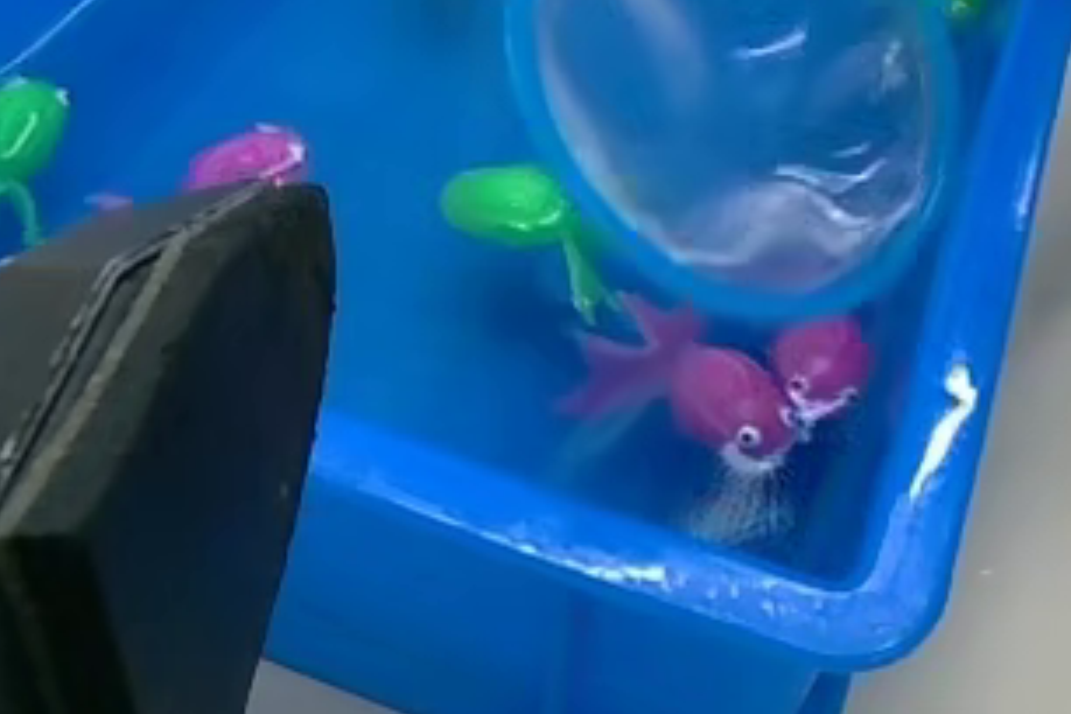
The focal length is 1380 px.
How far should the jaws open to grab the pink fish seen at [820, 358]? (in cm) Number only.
1.5
